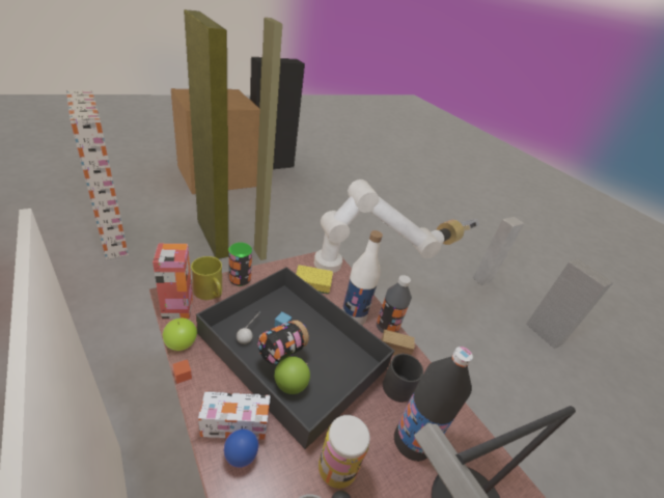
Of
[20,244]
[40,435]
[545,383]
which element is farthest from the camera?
[545,383]

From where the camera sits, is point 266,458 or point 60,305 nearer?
point 266,458

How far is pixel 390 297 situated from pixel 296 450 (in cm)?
43.2

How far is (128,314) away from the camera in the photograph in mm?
1966

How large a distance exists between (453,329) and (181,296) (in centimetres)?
173.7

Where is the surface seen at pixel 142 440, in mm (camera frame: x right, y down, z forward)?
(-747, 755, 1500)

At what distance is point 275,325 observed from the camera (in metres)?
1.03

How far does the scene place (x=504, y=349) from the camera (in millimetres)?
2193

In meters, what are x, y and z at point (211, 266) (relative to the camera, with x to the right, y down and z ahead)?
(-0.350, 0.050, 1.102)

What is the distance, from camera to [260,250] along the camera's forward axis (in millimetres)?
2419

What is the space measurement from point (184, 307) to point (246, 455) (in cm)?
42.3

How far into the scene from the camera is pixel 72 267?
216.6cm

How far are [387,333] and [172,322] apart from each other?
0.55m

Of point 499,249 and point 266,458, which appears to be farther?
point 499,249

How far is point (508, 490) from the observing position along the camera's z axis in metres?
0.79

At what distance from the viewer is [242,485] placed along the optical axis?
72.4 cm

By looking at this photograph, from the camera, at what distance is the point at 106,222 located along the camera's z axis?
6.963ft

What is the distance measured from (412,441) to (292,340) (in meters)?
0.33

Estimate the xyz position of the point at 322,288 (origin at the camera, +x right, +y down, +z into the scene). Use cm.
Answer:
(-3.0, 12.2, 116.1)

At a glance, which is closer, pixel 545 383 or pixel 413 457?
pixel 413 457

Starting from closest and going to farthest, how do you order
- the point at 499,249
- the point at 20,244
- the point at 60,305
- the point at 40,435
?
the point at 40,435 < the point at 20,244 < the point at 60,305 < the point at 499,249

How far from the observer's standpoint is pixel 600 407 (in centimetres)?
197.5

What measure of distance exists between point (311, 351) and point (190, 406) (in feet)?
1.02
